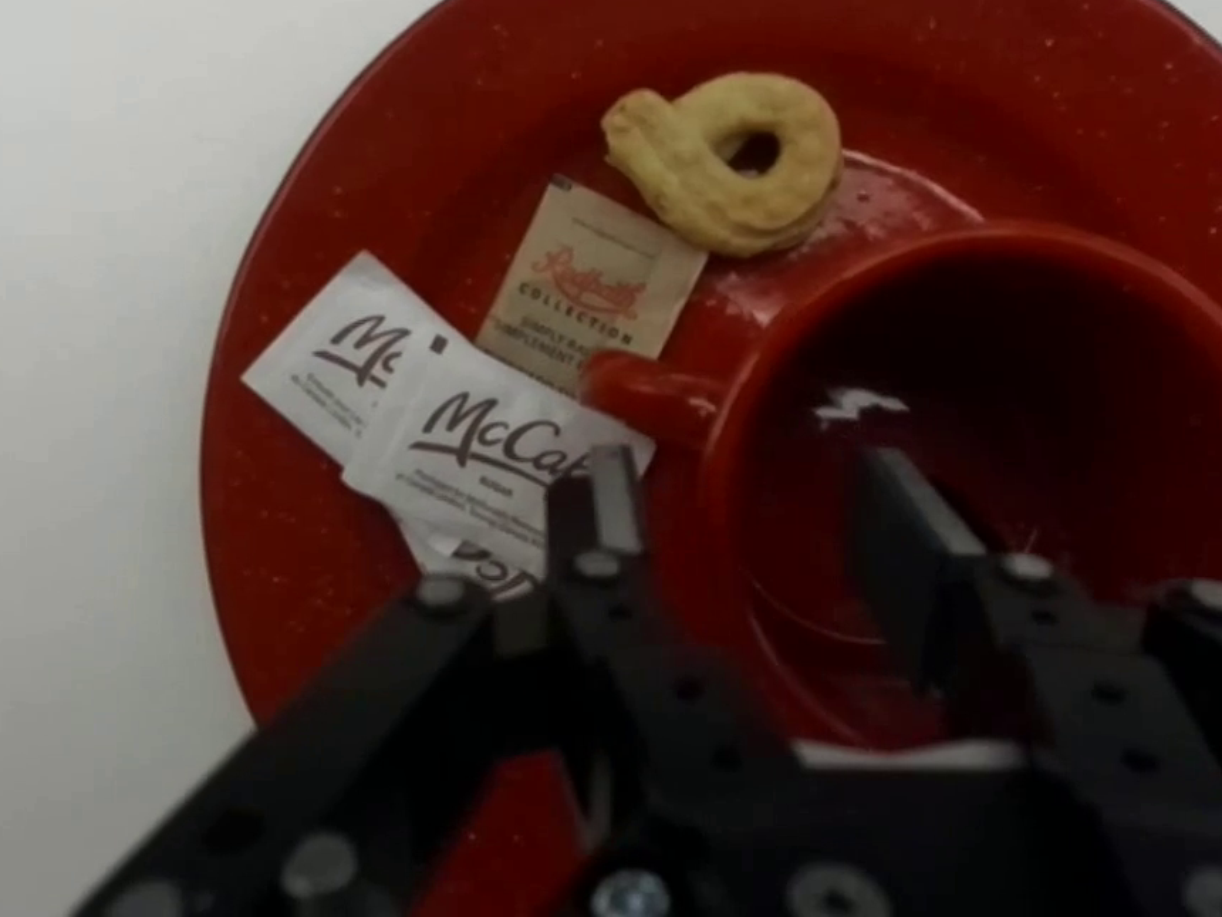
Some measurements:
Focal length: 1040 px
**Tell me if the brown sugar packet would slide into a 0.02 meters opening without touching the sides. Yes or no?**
no

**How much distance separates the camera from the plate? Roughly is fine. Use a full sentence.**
The plate lies at roughly 0.25 meters from the camera.

